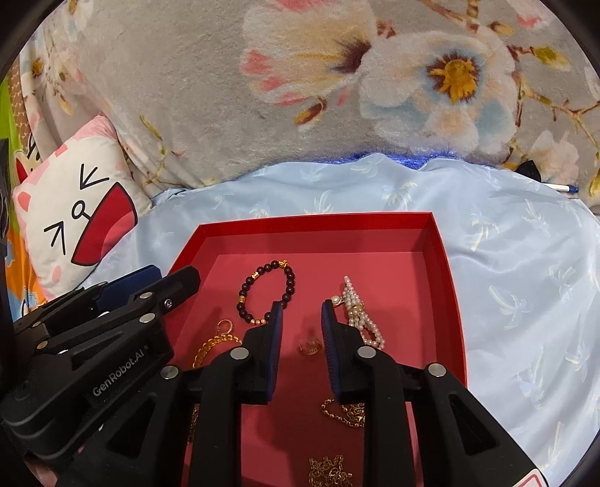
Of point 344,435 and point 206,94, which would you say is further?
point 206,94

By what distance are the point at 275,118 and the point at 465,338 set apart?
33.8cm

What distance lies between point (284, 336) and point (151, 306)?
0.397 feet

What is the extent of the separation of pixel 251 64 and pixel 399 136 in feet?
0.713

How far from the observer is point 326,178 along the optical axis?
29.6 cm

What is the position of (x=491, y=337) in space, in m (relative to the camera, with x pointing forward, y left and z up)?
(0.129, -0.151, -0.068)

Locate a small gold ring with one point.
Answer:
(310, 345)

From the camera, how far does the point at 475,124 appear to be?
0.206m

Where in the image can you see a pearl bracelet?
[358,311]

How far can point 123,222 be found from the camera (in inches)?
14.33

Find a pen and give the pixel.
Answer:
[563, 187]

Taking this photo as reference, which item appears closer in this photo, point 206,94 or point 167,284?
point 167,284

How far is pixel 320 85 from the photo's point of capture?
23.2cm

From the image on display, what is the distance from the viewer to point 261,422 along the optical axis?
13.6 cm

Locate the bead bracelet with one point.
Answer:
[264, 296]

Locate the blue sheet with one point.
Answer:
(525,281)

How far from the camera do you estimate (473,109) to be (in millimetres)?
190

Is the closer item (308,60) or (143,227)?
(308,60)

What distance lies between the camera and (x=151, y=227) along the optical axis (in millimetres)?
346

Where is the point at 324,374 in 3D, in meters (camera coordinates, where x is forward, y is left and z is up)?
(0.156, -0.017, -0.091)

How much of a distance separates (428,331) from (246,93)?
1.125 feet

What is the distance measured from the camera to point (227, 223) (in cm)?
23.5

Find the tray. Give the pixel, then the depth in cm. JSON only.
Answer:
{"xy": [443, 262], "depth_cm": 14.6}
